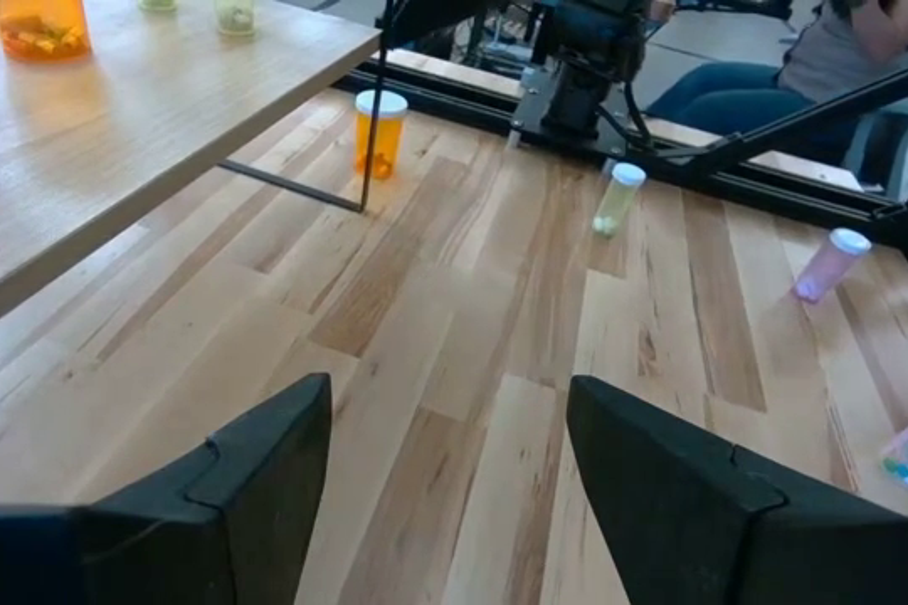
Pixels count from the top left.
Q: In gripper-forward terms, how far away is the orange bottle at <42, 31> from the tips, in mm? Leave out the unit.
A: 191
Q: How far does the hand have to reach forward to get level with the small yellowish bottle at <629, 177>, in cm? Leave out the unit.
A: 38.0
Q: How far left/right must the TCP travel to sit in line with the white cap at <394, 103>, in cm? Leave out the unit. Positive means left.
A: +2.7
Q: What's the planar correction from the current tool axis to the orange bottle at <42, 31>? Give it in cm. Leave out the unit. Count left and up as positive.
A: +18.8, +9.2
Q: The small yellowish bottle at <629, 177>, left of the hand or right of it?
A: right
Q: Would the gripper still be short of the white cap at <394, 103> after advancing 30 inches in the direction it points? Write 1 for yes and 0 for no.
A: 0
